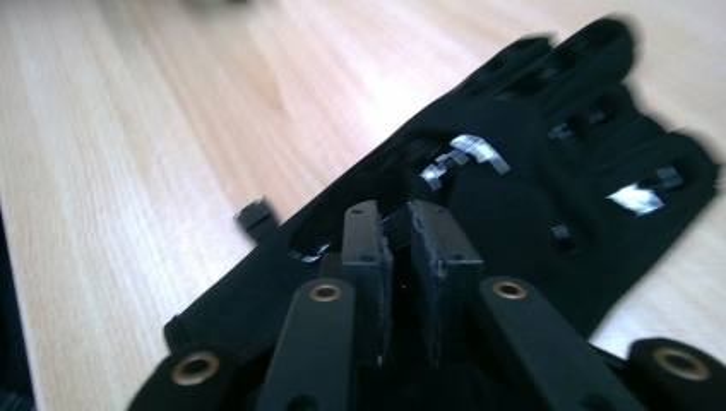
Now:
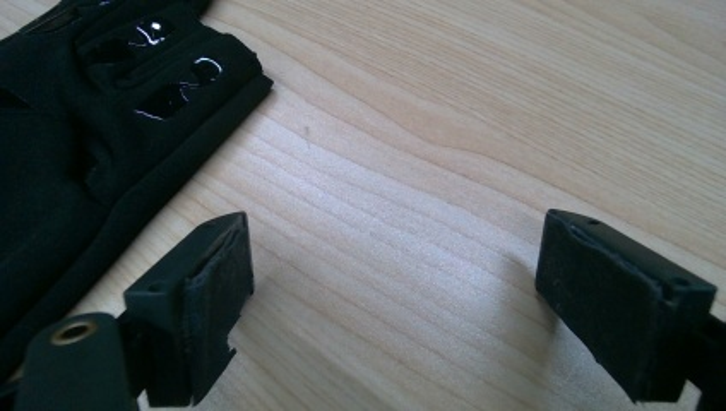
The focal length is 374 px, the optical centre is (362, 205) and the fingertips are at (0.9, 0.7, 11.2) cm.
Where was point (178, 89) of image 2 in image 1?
[651, 186]
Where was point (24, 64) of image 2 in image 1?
[509, 127]
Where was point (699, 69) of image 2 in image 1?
out of view
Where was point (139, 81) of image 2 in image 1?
[609, 167]
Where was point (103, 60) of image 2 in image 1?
[571, 136]
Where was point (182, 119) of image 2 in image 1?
[656, 219]
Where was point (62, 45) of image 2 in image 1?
[536, 114]
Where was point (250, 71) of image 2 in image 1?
[713, 181]
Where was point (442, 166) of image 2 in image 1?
out of view
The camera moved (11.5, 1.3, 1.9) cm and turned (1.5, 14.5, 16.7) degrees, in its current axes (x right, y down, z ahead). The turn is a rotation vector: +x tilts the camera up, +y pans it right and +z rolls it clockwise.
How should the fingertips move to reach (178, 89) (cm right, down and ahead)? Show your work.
Same point in image 1: (651, 186)
Lens distortion: small
Without the rotation = (651, 186) rotated by (-1.5, -14.5, -16.7) degrees = (510, 139)
Shift in x = 510 - 178 = 332 px
Pixels from centre = 510 - 362 = 148 px
Depth = (focal length * move right - pixels from centre * move ahead) / shift = (374 * 11.5 - 148 * 1.9) / 332 = (4301 - 281.2) / 332 = 4019.8 / 332 = 12.1 cm
Right of the camera = (x - centre x) * depth / focal length = (178 - 362) * 12.1 / 374 = -6.0 cm
Down from the camera = (y - centre y) * depth / focal length = (89 - 205) * 12.1 / 374 = -3.8 cm
Offset = (right, down, depth) - fingertips = (-6.0, -3.8, 12.1) - (0.9, 0.7, 11.2) = (-6.9, -4.5, 0.9) cm
Would closing now pinch that exact spot? no
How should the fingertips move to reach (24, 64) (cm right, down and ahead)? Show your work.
Same point in image 1: (509, 127)
Lens distortion: small
Without the rotation = (509, 127) rotated by (-1.5, -14.5, -16.7) degrees = (383, 118)
Shift in x = 383 - 24 = 359 px
Pixels from centre = 383 - 362 = 21 px
Depth = (focal length * move right - pixels from centre * move ahead) / shift = (374 * 11.5 - 21 * 1.9) / 359 = (4301 - 39.9) / 359 = 4261.1 / 359 = 11.9 cm
Right of the camera = (x - centre x) * depth / focal length = (24 - 362) * 11.9 / 374 = -10.8 cm
Down from the camera = (y - centre y) * depth / focal length = (64 - 205) * 11.9 / 374 = -4.5 cm
Offset = (right, down, depth) - fingertips = (-10.8, -4.5, 11.9) - (0.9, 0.7, 11.2) = (-11.7, -5.2, 0.7) cm
Would closing now pinch that exact spot? no
